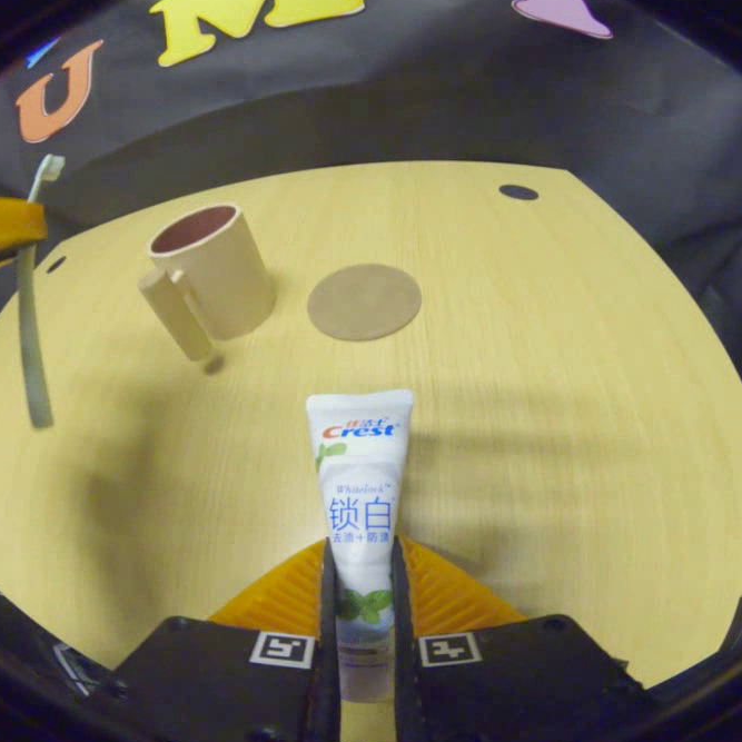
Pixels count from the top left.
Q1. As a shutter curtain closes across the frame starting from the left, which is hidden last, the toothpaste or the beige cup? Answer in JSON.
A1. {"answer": "the toothpaste"}

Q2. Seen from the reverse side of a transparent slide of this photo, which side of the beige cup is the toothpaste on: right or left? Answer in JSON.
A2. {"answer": "left"}

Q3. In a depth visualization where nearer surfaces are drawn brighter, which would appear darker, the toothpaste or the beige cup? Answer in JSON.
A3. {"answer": "the beige cup"}

